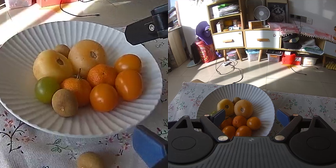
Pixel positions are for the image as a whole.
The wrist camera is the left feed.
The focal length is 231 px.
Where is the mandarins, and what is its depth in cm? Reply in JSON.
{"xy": [102, 75], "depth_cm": 25.8}
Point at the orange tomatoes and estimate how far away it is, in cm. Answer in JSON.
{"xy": [129, 80], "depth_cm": 24.3}
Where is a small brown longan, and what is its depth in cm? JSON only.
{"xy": [90, 165], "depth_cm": 19.7}
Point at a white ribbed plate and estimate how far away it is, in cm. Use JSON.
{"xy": [147, 109], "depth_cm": 22.5}
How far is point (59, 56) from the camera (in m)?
0.280
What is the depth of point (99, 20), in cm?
110.1
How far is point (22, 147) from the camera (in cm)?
22.0
